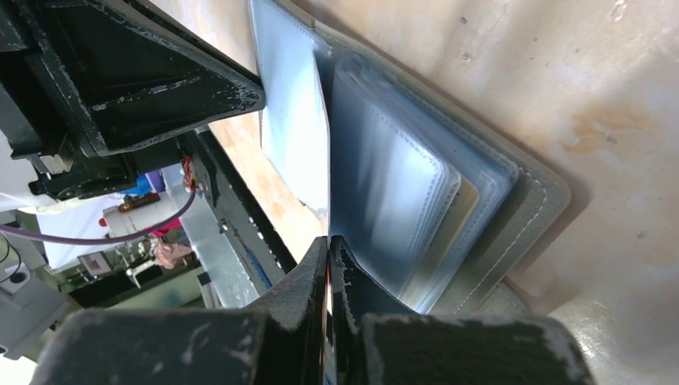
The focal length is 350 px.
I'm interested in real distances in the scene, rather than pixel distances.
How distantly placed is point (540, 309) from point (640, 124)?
0.06 m

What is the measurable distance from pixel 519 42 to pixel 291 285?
0.263ft

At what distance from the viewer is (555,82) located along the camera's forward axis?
0.245 ft

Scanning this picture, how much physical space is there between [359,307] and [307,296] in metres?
0.01

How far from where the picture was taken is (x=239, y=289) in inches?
19.84

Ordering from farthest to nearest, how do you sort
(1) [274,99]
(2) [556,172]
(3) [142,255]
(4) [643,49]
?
(3) [142,255]
(1) [274,99]
(2) [556,172]
(4) [643,49]

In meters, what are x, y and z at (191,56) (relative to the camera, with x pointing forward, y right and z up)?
(0.158, -0.068, 0.064)

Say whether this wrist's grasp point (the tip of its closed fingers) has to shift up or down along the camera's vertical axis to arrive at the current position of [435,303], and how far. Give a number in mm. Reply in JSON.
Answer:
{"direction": "down", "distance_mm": 18}

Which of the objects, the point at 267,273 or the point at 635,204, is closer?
the point at 635,204

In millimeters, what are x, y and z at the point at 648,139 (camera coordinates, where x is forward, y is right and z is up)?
(65, 59, 10)

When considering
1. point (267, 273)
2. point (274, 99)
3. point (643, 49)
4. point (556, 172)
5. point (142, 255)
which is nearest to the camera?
point (643, 49)

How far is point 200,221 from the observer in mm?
584

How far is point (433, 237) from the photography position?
105 mm

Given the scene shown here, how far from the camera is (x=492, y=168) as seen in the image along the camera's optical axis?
0.09 meters

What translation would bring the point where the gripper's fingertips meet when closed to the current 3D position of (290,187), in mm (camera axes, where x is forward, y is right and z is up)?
(60, -26, 25)

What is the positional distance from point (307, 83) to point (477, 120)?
0.237 ft

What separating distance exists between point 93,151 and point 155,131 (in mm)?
28

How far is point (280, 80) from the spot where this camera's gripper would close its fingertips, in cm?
7.8

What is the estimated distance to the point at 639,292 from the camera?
0.08m

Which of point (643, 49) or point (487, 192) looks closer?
point (643, 49)

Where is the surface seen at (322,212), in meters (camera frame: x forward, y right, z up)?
(0.186, -0.009, -0.010)

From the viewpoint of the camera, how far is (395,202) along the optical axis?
11.3 centimetres

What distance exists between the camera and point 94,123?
0.15 meters

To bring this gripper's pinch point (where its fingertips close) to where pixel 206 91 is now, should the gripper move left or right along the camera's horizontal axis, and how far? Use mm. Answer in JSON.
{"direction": "left", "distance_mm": 62}

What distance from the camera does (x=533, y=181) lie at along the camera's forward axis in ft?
0.27

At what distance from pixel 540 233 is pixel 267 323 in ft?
0.26

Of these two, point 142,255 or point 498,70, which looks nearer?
point 498,70
